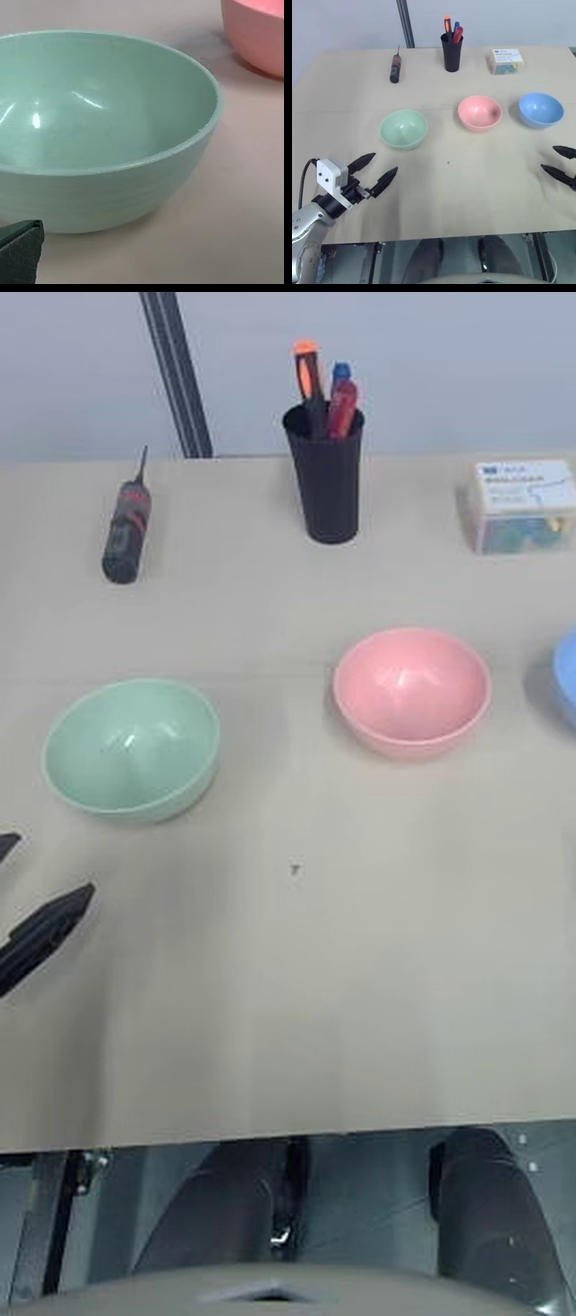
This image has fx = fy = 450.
Which of the surface at <12, 231> and the green bowl seen at <63, 125> is at the front, depth-wise? Return JSON.
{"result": "surface at <12, 231>"}
The surface at <179, 84> or the surface at <225, 63>: which one is farther away from the camera? Return JSON.
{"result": "surface at <225, 63>"}
What depth does the camera see the surface at <249, 254> at? Use millimetres. Return JSON.
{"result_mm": 201}
Guess how far the surface at <260, 193> is from the lens. Use millimetres. Return JSON.
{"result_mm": 239}
The surface at <275, 226> closer than 500 millimetres to the lens? Return JSON.
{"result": true}
what depth is the surface at <141, 260> at
Use millimetres. Return JSON.
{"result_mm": 196}
Please estimate how far the surface at <12, 231> lies from the green bowl seen at <63, 125>. Use millimetres. Return JSON.
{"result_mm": 183}
Please compute the straight-line distance between the surface at <260, 193> and the surface at <179, 84>. Use millimetres. Return JSON.
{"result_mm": 73}
